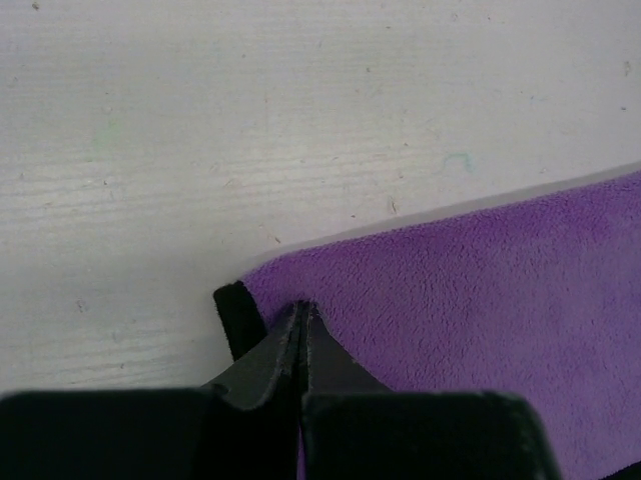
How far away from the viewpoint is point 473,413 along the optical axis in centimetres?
3.2

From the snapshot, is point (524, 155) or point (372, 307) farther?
point (524, 155)

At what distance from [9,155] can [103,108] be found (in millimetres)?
34

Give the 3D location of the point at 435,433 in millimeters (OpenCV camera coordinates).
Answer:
(9, 15, 31)

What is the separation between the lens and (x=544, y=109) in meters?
0.181

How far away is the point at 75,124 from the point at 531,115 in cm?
18.9

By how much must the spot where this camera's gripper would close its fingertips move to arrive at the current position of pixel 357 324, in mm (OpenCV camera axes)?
(20, 8, 8)

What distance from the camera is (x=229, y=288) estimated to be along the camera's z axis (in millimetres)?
143

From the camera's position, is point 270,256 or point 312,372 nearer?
point 312,372

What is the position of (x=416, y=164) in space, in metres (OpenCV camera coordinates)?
(0.038, -0.033, 0.166)

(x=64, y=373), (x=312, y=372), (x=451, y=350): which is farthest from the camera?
(x=451, y=350)

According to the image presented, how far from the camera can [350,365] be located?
0.087 metres

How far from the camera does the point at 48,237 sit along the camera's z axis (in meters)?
0.133

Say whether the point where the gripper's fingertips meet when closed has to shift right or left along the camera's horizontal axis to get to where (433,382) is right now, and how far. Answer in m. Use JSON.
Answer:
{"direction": "right", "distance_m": 0.052}

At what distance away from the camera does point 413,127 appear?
0.165 m

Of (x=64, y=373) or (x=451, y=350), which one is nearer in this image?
(x=64, y=373)

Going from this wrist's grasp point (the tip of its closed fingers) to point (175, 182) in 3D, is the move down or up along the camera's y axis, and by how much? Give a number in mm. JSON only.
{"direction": "up", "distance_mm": 47}

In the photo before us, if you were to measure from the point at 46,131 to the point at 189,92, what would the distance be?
0.050 m

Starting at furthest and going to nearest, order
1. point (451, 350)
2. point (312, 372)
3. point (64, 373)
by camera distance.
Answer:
point (451, 350) → point (64, 373) → point (312, 372)

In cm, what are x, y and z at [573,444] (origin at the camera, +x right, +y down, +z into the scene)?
(11.3, 9.2, 17.7)

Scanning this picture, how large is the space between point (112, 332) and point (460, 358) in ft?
0.448

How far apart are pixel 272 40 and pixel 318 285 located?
3.83 inches

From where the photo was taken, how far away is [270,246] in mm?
152

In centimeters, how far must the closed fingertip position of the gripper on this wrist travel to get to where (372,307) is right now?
2.8

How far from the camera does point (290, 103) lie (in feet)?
0.501

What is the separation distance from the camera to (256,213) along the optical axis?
0.150 m
